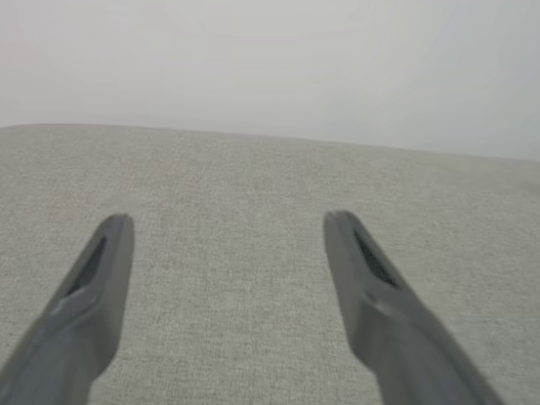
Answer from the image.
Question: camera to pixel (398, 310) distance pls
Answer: Estimated at 7.8 cm.

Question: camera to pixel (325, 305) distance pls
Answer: Estimated at 29.6 cm.

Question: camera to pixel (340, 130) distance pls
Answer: Estimated at 72.3 cm.

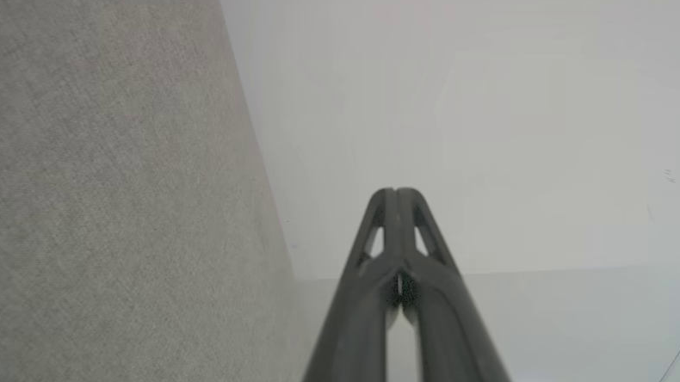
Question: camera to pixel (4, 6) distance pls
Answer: Estimated at 16.9 cm.

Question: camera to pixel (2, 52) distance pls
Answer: Estimated at 16.9 cm.

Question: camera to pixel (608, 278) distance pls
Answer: Estimated at 79.1 cm.

